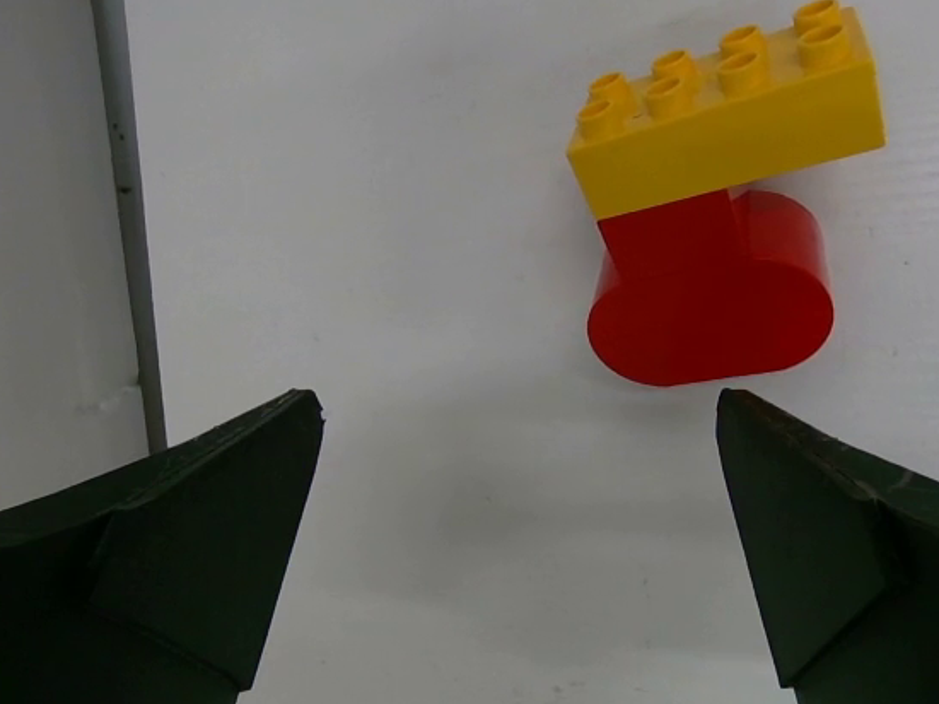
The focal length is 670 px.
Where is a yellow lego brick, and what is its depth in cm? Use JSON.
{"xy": [786, 99], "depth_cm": 13.1}
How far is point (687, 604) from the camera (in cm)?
21.4
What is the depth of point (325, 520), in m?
0.279
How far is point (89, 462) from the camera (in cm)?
37.2
